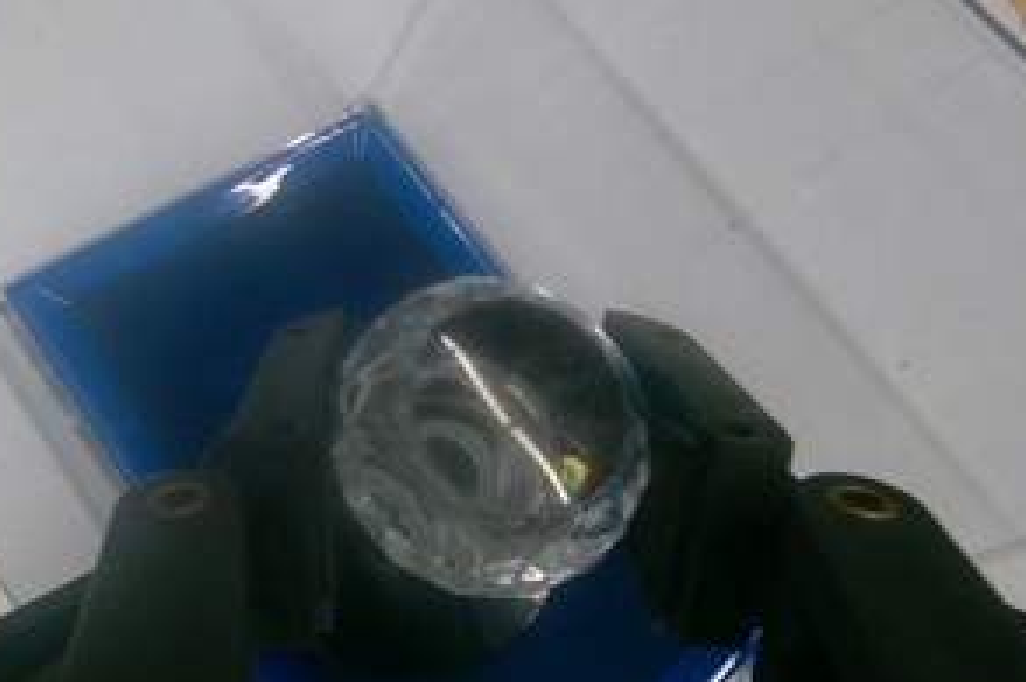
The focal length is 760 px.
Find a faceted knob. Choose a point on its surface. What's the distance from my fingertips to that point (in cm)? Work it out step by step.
Where the fingertips would meet: at (472, 400), depth ≈ 11.2 cm
Faceted knob: at (491, 431), depth ≈ 8.5 cm
Ahead = object depth - fingertip depth = 8.5 - 11.2 = -2.7 cm
Right of the fingertips ≈ 0.0 cm
Down from the fingertips ≈ 0.2 cm
Straight-line distance = sqrt(ahead^2 + right^2 + down^2) = sqrt((-2.7)^2 + 0.0^2 + 0.2^2) = 2.7 cm
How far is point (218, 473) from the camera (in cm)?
7.6
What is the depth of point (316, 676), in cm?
12.1
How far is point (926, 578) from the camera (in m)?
0.06
